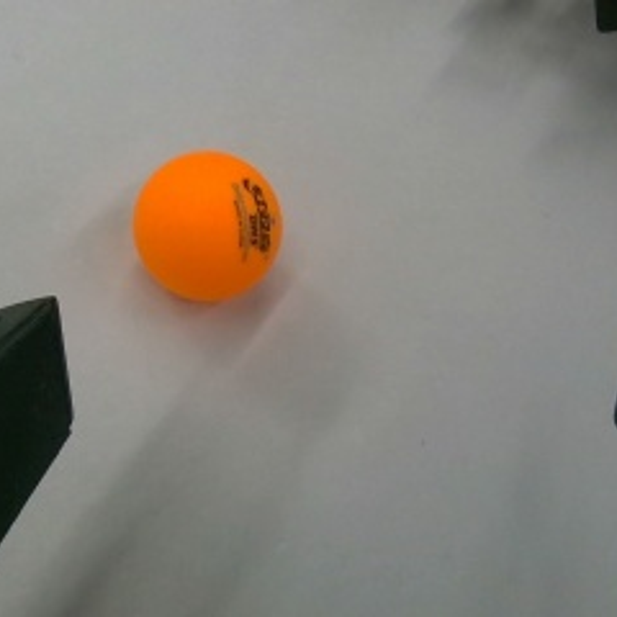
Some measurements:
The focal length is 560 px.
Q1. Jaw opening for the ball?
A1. About 1.5 inches.

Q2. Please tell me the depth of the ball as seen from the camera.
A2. About 5.3 inches.

